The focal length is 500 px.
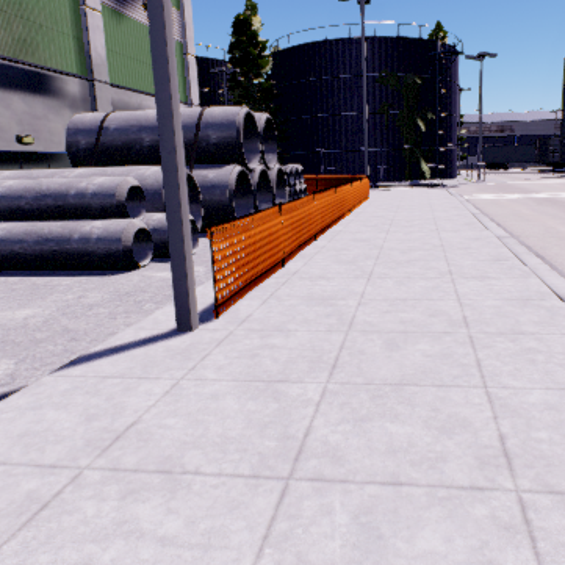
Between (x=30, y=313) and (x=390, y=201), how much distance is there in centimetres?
1706

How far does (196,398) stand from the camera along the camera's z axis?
160 inches

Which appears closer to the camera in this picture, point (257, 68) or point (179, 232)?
point (179, 232)

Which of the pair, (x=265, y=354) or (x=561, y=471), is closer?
(x=561, y=471)

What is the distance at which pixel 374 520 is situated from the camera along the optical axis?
254 cm

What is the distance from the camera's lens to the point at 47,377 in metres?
4.74

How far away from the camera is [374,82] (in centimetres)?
4065

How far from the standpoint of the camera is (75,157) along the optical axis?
53.4 ft

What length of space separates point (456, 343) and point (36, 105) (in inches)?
628

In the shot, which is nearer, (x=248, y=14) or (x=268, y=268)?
(x=268, y=268)

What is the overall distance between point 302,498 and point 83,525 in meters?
1.10

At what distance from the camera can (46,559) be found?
101 inches

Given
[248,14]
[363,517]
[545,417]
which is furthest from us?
[248,14]

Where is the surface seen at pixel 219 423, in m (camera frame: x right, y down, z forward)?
(-0.40, 0.96, 3.65)

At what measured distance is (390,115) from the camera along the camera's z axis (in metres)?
41.2

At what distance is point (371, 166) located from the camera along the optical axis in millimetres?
42330

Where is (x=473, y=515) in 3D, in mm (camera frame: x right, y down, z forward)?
(966, 1156, 2480)

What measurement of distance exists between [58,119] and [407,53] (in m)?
32.5

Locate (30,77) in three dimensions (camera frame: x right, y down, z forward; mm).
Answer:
(-7504, -6303, 15991)

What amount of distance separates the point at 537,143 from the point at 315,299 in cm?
4609

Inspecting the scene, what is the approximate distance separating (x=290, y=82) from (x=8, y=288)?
4013 cm

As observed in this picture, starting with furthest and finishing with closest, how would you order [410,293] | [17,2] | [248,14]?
[248,14], [17,2], [410,293]

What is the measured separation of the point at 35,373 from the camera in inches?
208
